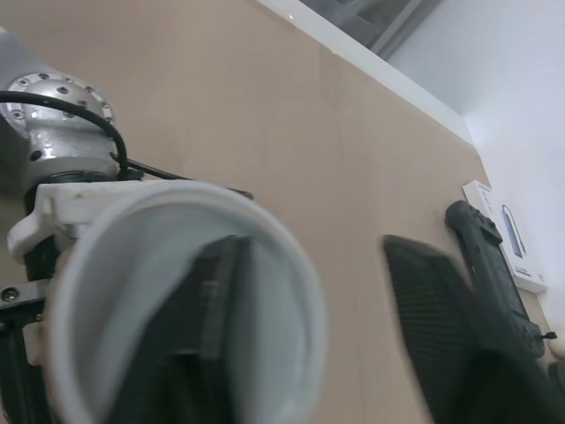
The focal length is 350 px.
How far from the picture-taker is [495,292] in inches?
16.45

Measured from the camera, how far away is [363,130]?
49.3 cm

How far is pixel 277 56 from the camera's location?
0.469 m

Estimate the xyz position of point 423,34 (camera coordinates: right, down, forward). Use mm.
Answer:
(414, -519, 1004)

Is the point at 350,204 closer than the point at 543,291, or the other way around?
the point at 350,204

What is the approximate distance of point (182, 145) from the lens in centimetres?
30.1

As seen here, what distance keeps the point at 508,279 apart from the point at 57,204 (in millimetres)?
506

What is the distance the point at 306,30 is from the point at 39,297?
1.819 ft

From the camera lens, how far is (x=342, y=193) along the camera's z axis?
0.390 m

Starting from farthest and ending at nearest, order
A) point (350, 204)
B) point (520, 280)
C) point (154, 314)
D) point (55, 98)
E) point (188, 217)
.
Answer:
point (520, 280), point (350, 204), point (55, 98), point (188, 217), point (154, 314)

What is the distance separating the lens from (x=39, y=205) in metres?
0.148

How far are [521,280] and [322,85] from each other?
0.401 meters

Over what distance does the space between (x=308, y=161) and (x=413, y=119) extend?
335mm

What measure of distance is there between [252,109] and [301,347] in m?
0.326

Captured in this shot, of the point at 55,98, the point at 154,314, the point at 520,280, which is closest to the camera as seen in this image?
the point at 154,314

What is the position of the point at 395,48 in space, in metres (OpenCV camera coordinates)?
(0.346, -0.498, 1.041)

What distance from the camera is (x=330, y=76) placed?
526 mm

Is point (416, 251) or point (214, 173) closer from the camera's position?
point (416, 251)

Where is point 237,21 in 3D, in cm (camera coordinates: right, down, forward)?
(-5.8, -25.4, 45.8)

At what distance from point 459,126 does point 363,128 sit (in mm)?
370

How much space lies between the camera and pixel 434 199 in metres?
0.508

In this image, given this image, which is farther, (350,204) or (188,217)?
(350,204)

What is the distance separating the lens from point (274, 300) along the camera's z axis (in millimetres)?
98
